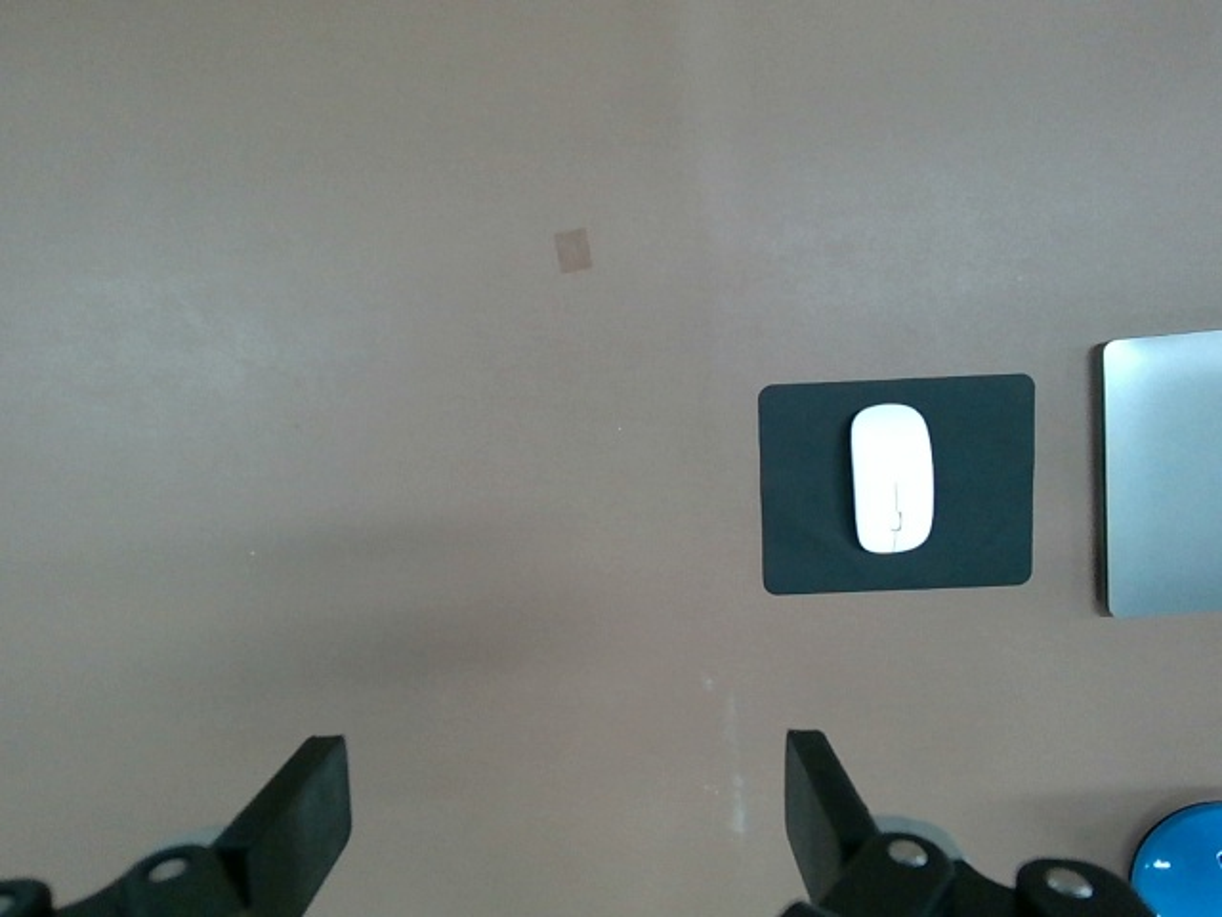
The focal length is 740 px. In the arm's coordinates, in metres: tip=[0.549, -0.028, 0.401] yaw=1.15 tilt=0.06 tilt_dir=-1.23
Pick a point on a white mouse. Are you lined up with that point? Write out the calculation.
White mouse: pixel (892, 457)
Going straight down, the gripper lands at: (626, 479)
Error right in the picture: about 0.198 m
Error up in the picture: about 0.016 m
Picture right, in the arm's axes = (cos(yaw), sin(yaw)) = (cos(1.15), sin(1.15)) = (0.408, 0.913)
Picture up, in the arm's axes = (-sin(yaw), cos(yaw)) = (-0.913, 0.408)
Move = error right * picture right + error up * picture up = 0.198 * (0.408, 0.913) + 0.016 * (-0.913, 0.408) = (0.066, 0.187) m
Goal = tip + move = (0.549, -0.028) + (0.066, 0.187) = (0.615, 0.159) m
Length of the move = sqrt(0.066^2 + 0.187^2) = 0.198 m
Lined up (within 0.02 m)? 0.198 >= 0.02, so no
